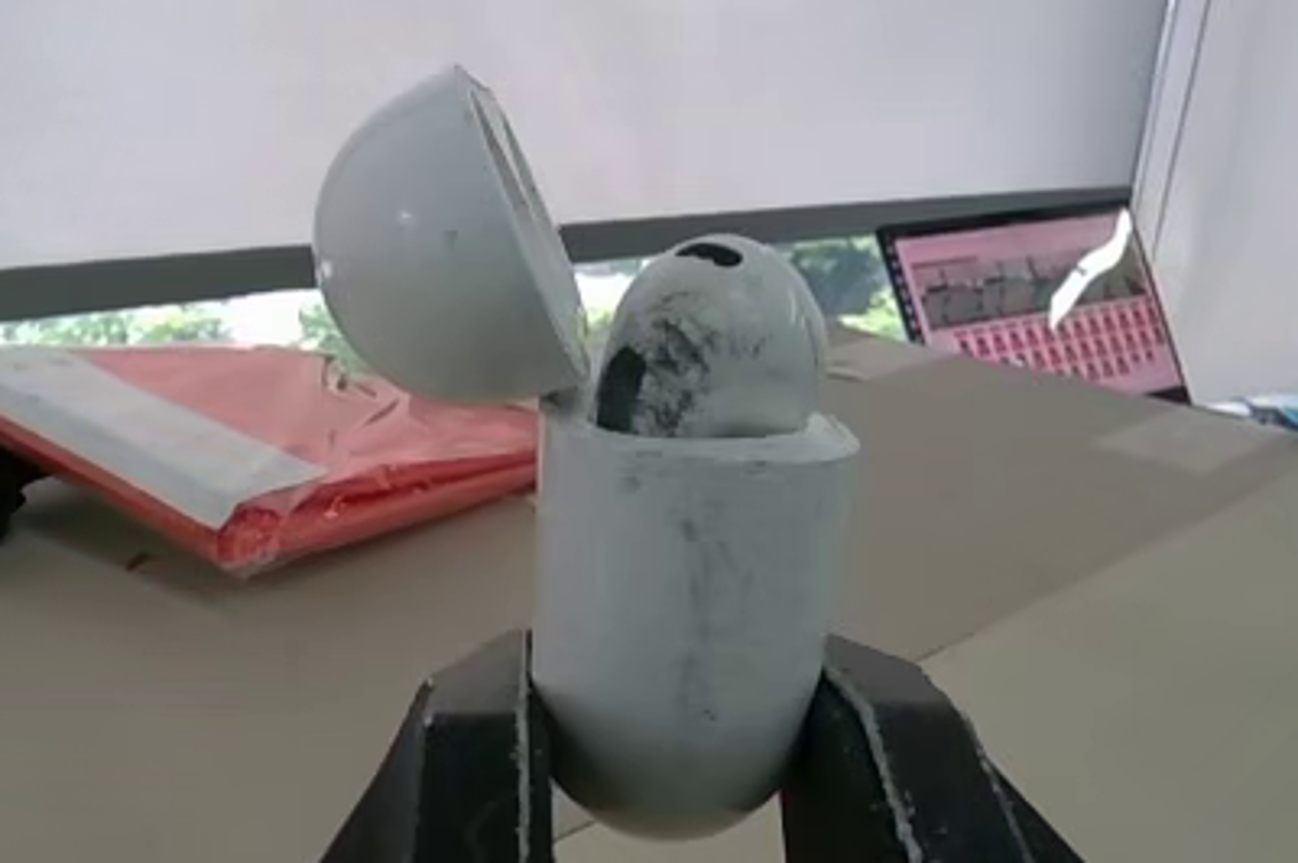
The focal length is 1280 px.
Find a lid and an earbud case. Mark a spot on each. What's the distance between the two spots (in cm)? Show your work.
Lid: pixel (446, 218), depth ≈ 7.8 cm
Earbud case: pixel (696, 598), depth ≈ 8.0 cm
Difference across the image ≈ 2.8 cm
Depth difference = 8.0 − 7.8 = 0.2 cm
Total distance = √(difference across the image² + depth difference²) = √(2.8² + 0.2²) = 2.8 cm
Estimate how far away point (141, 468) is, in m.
0.406
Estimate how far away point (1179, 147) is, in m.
1.236
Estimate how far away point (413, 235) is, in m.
0.078
